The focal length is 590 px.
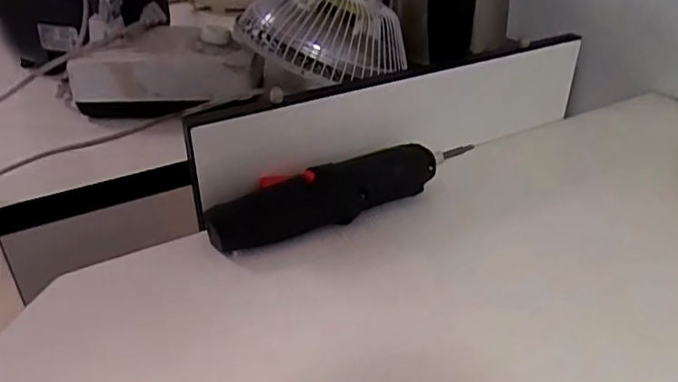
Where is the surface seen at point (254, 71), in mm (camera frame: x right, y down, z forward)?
(-93, -132, 656)

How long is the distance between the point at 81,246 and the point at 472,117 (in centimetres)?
38.1

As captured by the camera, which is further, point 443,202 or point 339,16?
point 339,16

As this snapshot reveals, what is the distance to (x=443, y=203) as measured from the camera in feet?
1.622

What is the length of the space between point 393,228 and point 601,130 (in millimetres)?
270

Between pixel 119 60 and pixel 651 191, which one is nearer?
pixel 651 191

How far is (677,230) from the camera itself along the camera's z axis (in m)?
0.448

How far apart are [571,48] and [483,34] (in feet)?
0.429

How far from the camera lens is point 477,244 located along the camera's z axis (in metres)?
0.438

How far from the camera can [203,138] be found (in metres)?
0.448

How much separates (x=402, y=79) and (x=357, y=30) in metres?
0.126

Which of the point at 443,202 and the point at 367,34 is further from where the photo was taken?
the point at 367,34

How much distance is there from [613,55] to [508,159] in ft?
0.898

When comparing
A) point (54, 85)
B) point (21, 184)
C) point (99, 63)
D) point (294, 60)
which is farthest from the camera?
point (54, 85)

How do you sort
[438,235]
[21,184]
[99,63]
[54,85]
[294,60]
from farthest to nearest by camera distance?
1. [54,85]
2. [99,63]
3. [294,60]
4. [21,184]
5. [438,235]

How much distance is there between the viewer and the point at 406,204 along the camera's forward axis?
0.487 meters

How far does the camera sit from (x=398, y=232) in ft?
1.501

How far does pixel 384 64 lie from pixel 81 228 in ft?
1.088

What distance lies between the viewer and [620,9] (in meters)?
0.680

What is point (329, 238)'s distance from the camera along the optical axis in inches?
17.68

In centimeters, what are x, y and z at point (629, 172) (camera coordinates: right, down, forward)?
(25.5, -1.6, 52.0)

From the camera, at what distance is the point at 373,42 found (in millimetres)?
595

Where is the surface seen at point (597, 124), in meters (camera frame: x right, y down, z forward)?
(0.265, -0.068, 0.607)
